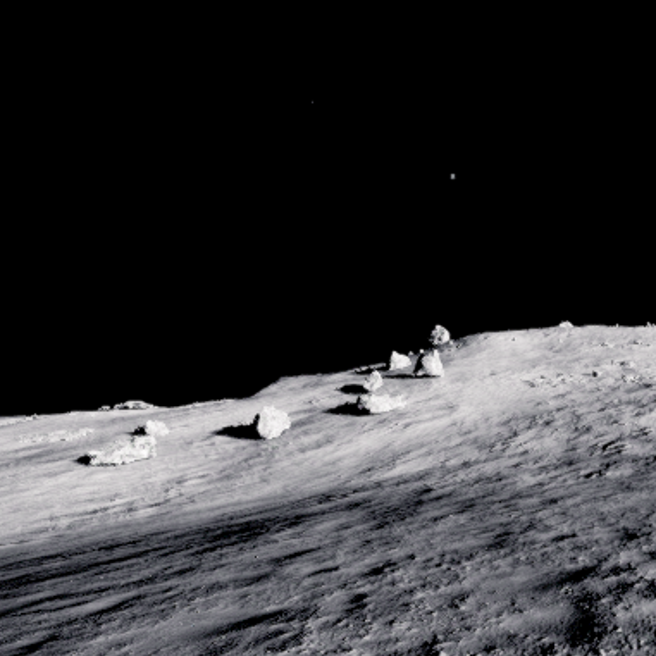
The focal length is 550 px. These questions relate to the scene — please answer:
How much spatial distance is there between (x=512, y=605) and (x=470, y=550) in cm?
308

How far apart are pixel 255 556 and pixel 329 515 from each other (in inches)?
190

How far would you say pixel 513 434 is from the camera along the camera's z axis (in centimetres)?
2721

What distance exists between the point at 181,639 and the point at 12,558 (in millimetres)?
13157

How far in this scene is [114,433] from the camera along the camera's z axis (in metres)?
45.2

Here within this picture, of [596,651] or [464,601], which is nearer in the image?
[596,651]

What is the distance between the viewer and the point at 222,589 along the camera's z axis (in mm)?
8600

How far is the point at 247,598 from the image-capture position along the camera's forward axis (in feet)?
25.6

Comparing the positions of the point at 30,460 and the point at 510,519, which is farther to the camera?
the point at 30,460

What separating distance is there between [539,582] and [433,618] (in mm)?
1638

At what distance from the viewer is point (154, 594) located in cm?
900

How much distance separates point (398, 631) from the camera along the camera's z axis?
545 cm

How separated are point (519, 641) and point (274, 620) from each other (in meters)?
3.17

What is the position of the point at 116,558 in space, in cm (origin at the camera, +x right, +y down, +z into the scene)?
(-507, 572, 1354)

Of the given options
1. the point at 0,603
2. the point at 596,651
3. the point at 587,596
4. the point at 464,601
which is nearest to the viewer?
the point at 596,651

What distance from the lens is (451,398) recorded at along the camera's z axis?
40980 mm

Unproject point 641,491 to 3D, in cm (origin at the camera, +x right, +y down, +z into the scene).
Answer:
(735, 385, 1160)

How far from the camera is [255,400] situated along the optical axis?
51.6 metres

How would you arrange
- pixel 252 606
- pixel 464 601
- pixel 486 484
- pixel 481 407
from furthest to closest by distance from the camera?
1. pixel 481 407
2. pixel 486 484
3. pixel 252 606
4. pixel 464 601

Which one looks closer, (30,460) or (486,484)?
(486,484)

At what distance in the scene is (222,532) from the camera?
1529 cm

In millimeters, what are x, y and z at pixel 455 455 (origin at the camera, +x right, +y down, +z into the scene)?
(6133, 6206, 25122)

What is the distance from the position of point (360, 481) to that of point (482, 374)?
28.0 metres
